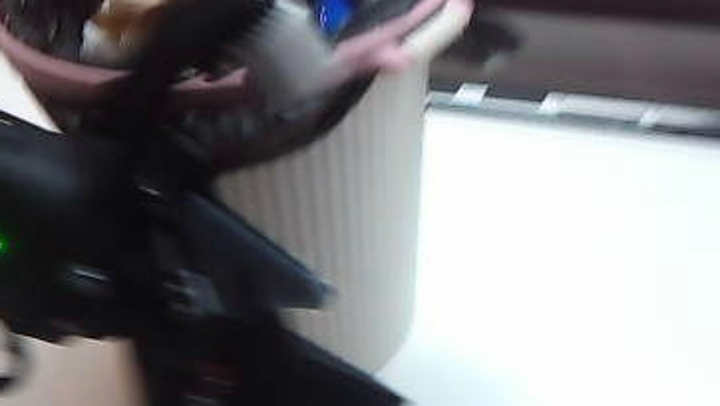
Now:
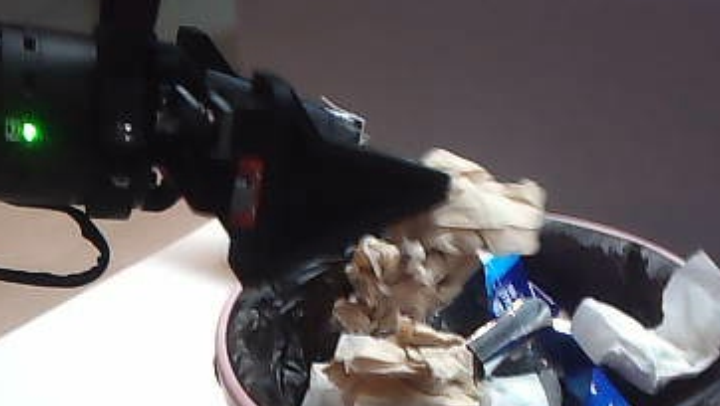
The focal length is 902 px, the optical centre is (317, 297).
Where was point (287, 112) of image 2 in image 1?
moved
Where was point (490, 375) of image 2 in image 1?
hidden
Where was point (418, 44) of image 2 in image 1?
out of view
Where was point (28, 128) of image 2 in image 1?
moved
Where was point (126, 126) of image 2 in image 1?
moved
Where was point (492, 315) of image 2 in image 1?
out of view
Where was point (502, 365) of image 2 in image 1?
out of view
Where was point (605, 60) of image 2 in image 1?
out of view
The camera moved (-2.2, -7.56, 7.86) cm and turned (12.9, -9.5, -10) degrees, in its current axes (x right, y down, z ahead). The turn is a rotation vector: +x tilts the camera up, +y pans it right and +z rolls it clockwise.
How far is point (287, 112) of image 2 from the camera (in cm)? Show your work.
In image 1: it moved, so can't triangulate
Estimated depth ≈ 27.5 cm
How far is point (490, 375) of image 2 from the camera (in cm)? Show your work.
In image 1: hidden, so can't triangulate
Estimated depth ≈ 42.0 cm
